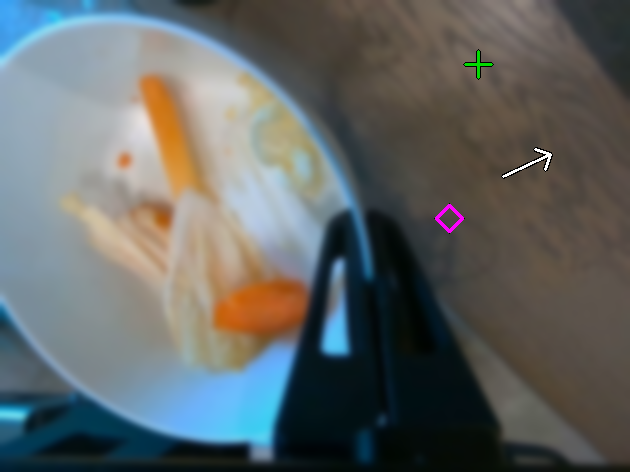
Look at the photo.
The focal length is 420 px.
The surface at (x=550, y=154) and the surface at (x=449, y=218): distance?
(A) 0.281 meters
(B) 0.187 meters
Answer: B
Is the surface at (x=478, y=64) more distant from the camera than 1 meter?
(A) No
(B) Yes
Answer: A
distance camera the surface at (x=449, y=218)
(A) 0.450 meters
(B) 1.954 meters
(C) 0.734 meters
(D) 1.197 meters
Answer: C
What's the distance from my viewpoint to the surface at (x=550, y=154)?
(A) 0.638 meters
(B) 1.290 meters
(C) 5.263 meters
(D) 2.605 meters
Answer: A
